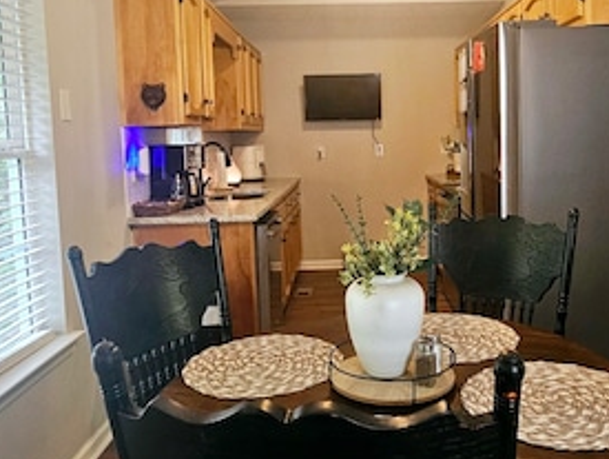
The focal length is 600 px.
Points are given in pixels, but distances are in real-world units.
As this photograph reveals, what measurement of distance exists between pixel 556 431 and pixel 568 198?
182 centimetres

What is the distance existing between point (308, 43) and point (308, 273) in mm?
2282

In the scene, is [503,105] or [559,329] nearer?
[559,329]

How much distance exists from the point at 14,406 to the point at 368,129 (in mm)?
4374

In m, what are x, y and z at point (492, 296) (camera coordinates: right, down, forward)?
(0.66, 0.22, 2.05)

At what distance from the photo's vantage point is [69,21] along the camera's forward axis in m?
2.66

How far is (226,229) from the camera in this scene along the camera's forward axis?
342 centimetres

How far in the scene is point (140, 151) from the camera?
3594 mm

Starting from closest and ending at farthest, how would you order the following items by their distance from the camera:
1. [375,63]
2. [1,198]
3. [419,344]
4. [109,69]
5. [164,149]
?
[419,344] < [1,198] < [109,69] < [164,149] < [375,63]

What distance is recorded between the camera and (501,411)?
68 centimetres

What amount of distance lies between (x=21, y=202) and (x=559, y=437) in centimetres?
209

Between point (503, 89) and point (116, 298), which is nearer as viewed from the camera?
point (116, 298)

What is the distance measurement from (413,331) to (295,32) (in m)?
5.05

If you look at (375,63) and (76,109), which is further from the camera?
(375,63)

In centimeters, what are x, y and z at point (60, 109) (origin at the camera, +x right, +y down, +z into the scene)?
(-98, -51, 259)

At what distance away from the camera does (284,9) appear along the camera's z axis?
16.9 feet

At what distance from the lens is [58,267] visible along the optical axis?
2.58 metres

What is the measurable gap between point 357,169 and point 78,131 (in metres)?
3.64

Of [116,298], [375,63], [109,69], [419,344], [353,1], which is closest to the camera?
[419,344]

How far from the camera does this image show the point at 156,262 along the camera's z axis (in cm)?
182

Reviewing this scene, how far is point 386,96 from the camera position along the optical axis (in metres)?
5.86

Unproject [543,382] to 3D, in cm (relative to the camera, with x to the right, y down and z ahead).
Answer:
(55, 34, 135)

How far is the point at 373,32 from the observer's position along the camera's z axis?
573 cm
